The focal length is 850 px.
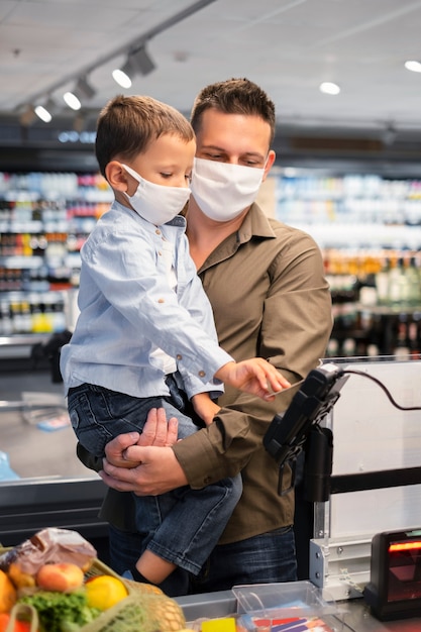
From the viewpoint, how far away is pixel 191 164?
1.70m

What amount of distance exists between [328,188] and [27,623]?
11.8 m

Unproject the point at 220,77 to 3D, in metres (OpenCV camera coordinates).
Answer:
(0.10, -2.43, 8.63)

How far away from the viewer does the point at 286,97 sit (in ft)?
31.6

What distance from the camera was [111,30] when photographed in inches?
264

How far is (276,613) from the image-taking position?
4.93 feet

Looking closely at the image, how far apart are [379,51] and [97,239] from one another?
629 centimetres

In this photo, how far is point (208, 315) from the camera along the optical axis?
1.73m

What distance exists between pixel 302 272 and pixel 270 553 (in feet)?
1.96

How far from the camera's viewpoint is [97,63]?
26.1ft

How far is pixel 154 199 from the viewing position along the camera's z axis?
1663mm

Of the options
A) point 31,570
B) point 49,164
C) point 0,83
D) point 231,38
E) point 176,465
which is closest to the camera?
point 31,570

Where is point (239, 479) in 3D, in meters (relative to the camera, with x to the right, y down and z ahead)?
(0.06, 0.33, 1.74)

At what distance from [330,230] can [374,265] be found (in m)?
0.89

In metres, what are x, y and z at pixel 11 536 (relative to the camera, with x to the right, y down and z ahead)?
(-0.74, 0.82, 3.16)

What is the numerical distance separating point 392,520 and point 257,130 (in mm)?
855

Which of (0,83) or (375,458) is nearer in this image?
(375,458)

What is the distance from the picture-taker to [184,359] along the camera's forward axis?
1508mm

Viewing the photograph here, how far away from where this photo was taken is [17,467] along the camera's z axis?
406 cm

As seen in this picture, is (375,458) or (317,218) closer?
(375,458)

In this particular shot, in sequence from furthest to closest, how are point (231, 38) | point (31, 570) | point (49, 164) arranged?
point (49, 164), point (231, 38), point (31, 570)

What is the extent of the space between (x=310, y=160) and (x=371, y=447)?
10678 mm

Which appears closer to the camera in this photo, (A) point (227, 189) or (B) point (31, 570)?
(B) point (31, 570)
